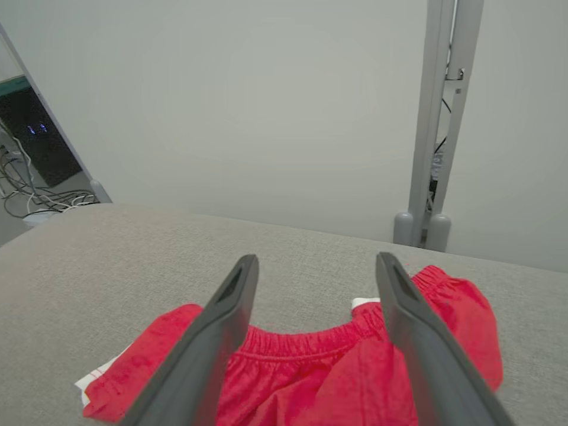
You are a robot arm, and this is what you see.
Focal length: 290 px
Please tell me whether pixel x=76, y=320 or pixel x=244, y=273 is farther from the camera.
Pixel x=76, y=320
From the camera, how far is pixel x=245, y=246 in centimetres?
About 36.2 centimeters
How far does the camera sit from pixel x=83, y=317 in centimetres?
About 31.0 centimeters
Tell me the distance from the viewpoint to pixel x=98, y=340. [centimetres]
About 27.8 centimeters
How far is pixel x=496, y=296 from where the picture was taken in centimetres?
About 23.2 centimeters
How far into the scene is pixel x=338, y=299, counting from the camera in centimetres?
About 26.0 centimeters
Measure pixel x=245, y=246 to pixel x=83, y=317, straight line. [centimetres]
About 18.1 centimeters
